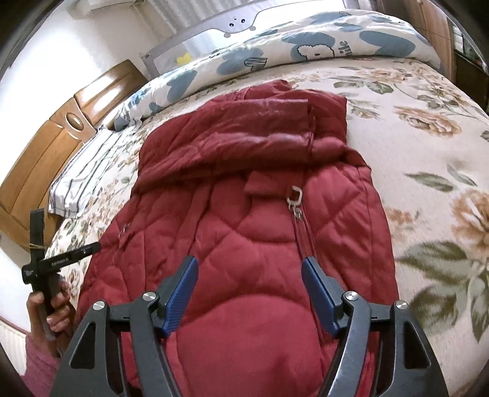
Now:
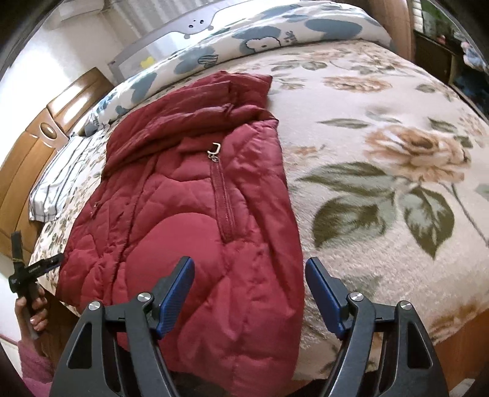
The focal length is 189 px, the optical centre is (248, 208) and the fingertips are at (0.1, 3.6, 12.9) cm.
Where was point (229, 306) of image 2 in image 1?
out of view
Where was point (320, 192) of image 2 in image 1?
[415, 278]
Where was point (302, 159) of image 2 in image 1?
[398, 230]
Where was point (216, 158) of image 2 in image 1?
[300, 213]
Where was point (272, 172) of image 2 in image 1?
[388, 268]
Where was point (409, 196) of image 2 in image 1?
[478, 281]
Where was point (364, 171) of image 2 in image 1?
[451, 253]
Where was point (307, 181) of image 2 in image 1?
[404, 263]
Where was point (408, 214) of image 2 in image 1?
[474, 302]
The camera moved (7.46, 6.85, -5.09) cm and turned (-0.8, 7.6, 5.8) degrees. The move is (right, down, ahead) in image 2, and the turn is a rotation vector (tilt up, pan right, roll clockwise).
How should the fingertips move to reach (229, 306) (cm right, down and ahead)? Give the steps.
Same point in image 1: out of view, so can't triangulate
Estimated depth ≈ 11.9 cm
Right of the camera ≈ -1.3 cm
Down from the camera ≈ 6.8 cm
From the fingertips = (right, down, depth) − fingertips = (-1.3, 6.8, 11.9) − (0.1, 3.6, 12.9) = (-1.4, 3.2, -1.0) cm
Would the fingertips close on that exact spot? no
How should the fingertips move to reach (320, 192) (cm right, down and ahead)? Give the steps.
Same point in image 1: (415, 278)
Lens distortion: too large to triangulate
Estimated depth ≈ 19.2 cm
Right of the camera ≈ 7.8 cm
Down from the camera ≈ -1.8 cm
From the fingertips = (right, down, depth) − fingertips = (7.8, -1.8, 19.2) − (0.1, 3.6, 12.9) = (7.7, -5.4, 6.3) cm
Would the fingertips close on that exact spot? no
